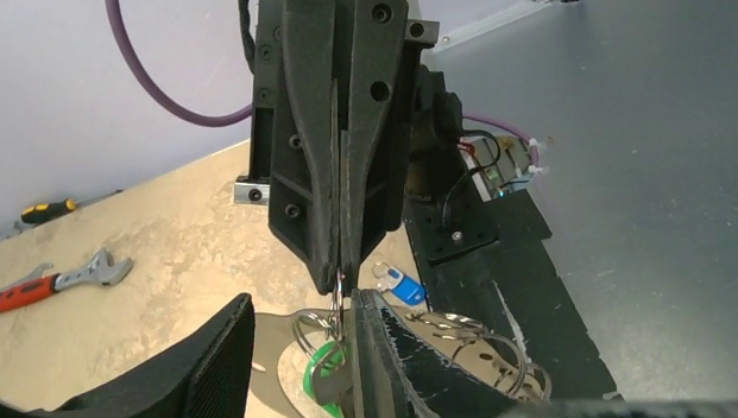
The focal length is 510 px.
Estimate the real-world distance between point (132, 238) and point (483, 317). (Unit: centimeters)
49.8 centimeters.
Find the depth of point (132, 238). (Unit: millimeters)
688 millimeters.
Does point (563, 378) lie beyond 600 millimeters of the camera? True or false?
False.
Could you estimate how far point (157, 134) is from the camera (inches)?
30.9 inches.
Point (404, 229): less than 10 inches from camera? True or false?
False.
